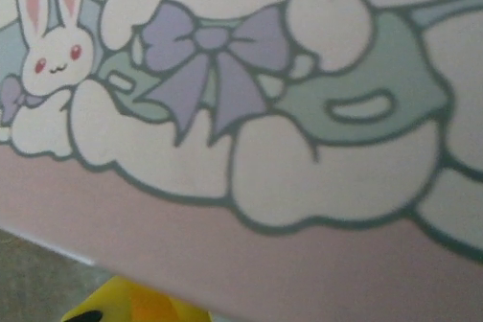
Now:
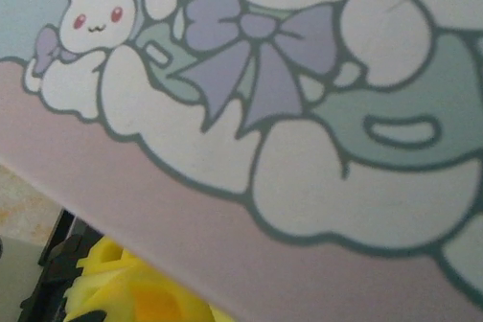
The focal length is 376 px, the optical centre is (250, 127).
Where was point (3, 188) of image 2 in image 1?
out of view
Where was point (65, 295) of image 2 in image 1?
out of view
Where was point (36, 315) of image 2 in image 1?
out of view
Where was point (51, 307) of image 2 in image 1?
out of view
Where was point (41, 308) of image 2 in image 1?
out of view
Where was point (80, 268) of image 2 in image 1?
out of view
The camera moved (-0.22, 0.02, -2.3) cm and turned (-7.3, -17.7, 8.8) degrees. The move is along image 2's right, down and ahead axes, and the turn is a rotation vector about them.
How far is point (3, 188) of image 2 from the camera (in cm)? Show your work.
Same point in image 1: out of view, so can't triangulate
Estimated depth ≈ 60.9 cm
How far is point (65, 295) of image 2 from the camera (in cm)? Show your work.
Same point in image 1: out of view, so can't triangulate
Estimated depth ≈ 13.5 cm
